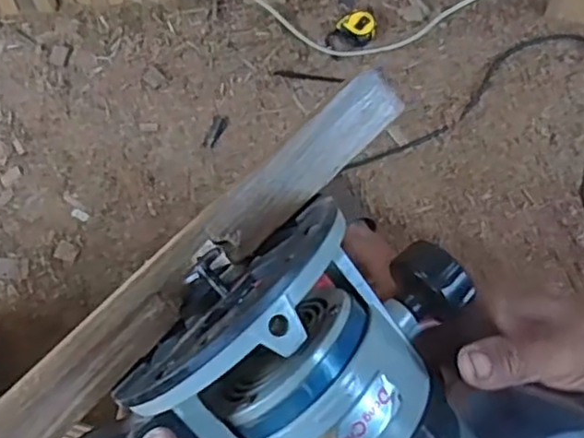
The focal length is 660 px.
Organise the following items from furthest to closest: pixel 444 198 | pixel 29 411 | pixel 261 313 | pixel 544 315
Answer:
pixel 444 198 → pixel 544 315 → pixel 29 411 → pixel 261 313

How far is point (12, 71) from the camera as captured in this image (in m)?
1.39

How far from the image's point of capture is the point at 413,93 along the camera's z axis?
132.7 cm

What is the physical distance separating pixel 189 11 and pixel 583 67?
2.679 feet

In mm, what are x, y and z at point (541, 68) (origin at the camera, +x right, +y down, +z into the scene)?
(504, -304, 1322)

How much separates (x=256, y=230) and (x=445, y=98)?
40.33 inches

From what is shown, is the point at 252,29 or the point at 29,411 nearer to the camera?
the point at 29,411

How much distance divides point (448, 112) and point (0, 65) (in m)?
0.95

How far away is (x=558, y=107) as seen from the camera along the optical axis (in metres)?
1.29

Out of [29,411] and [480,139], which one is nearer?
[29,411]

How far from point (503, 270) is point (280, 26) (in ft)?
2.19

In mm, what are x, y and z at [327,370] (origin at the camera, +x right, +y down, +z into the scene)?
(18, 77, 342)

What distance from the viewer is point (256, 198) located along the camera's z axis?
0.37 meters

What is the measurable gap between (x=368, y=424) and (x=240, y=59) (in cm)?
111.5

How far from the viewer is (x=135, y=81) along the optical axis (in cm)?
136.3

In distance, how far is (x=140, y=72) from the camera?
1366mm

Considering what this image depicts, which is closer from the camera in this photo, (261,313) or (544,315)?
(261,313)

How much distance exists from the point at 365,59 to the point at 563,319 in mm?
1040

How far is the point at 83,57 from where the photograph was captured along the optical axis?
4.532 feet

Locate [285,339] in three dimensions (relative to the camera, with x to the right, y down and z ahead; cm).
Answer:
(-0.3, 5.5, 30.3)

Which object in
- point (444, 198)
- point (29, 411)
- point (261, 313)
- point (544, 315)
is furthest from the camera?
point (444, 198)

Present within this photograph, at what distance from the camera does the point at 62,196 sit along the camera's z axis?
4.416 feet

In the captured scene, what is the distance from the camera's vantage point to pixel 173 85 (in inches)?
53.44
